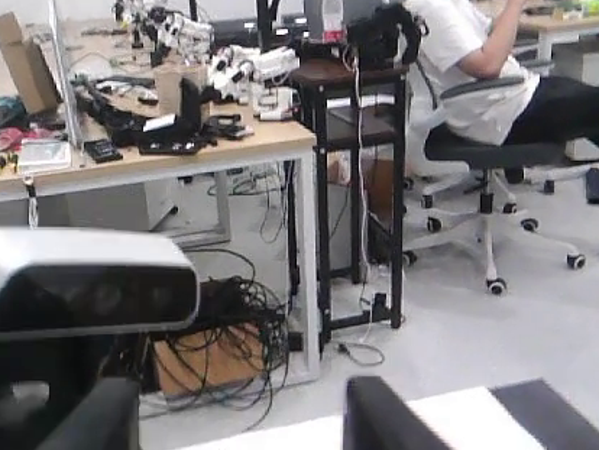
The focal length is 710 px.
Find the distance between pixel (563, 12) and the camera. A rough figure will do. 339 centimeters
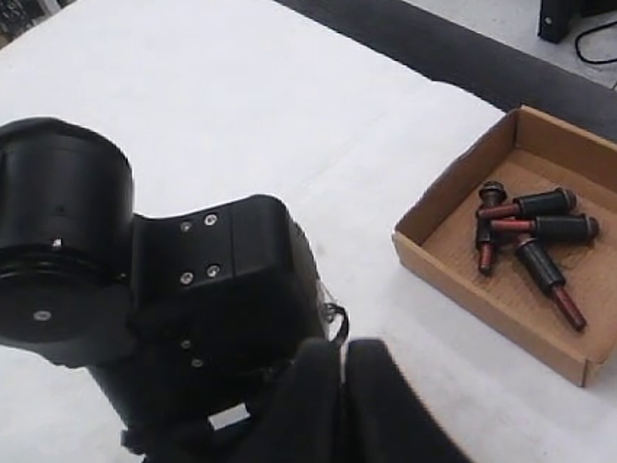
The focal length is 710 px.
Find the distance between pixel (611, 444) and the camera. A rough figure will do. 42 centimeters
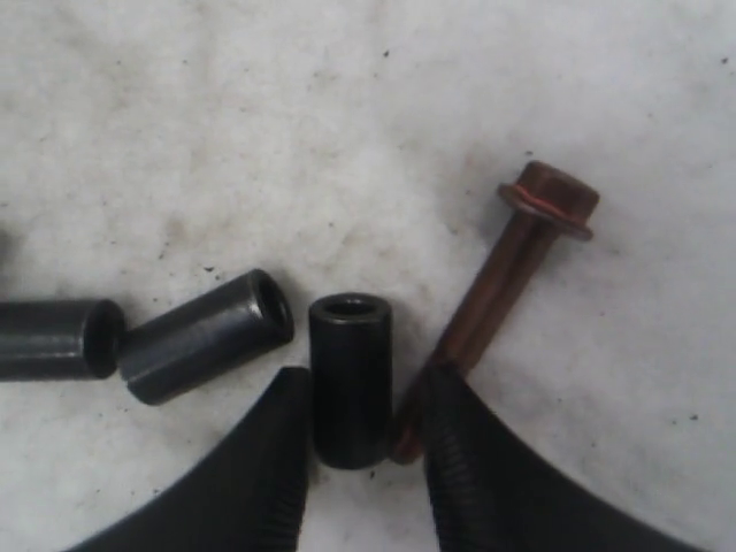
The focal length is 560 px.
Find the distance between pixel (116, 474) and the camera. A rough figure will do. 14 centimeters
